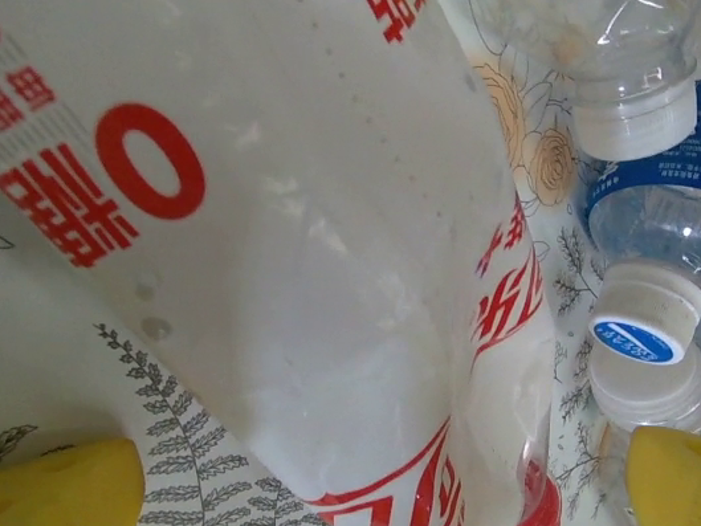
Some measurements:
- In the wrist camera image, what side-to-side and up-down translation aligns the tool tip with the Pocari bottle at <688, 221>?
- 9.7cm to the right; 1.5cm up
- What direction, left or right, puts the gripper in line with the blue label at <626, 339>?
- Right
- Depth to the Pocari bottle at <688, 221>, please.
- 15.9cm
- Measured only along the gripper's pointing direction, how far away from the fingertips is the blue label at <626, 339>?
- 7.1cm
